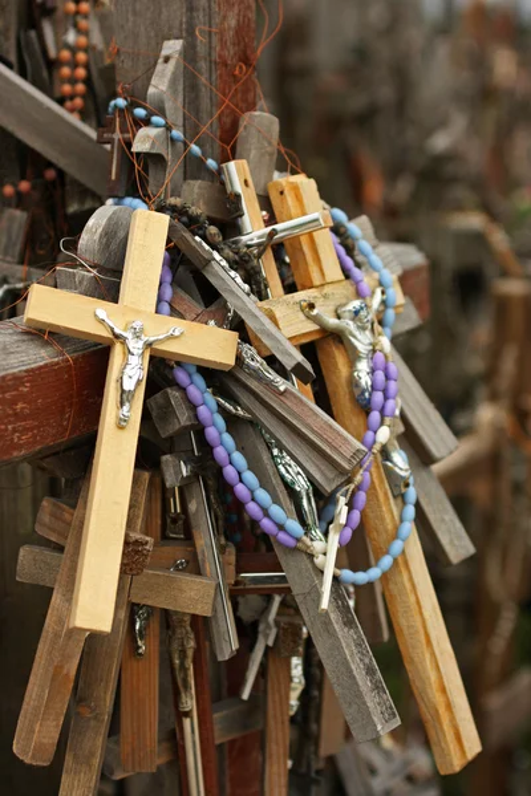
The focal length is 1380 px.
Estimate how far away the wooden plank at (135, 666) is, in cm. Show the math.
Edge pixels: (148, 473), (142, 773)
Physical span: about 13.1 cm
Span in the image = sqrt((148 - 142)^2 + (773 - 473)^2) = 300 px
Depth = focal length * physical span / span in the image = 1380 * 13.1 / 300 = 60.3 cm
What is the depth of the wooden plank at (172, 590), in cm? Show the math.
Edge pixels: (131, 584), (214, 598)
Physical span: about 3.5 cm
Span in the image = sqrt((214 - 131)^2 + (598 - 584)^2) = 84 px
Depth = focal length * physical span / span in the image = 1380 * 3.5 / 84 = 57.5 cm
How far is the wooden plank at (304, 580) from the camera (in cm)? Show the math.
Edge pixels: (247, 422), (379, 736)
Physical span: about 14.0 cm
Span in the image = sqrt((379 - 247)^2 + (736 - 422)^2) = 341 px
Depth = focal length * physical span / span in the image = 1380 * 14.0 / 341 = 56.7 cm
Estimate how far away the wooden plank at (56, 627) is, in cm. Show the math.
Edge pixels: (87, 480), (15, 754)
Physical span: about 11.2 cm
Span in the image = sqrt((87 - 15)^2 + (754 - 480)^2) = 283 px
Depth = focal length * physical span / span in the image = 1380 * 11.2 / 283 = 54.6 cm
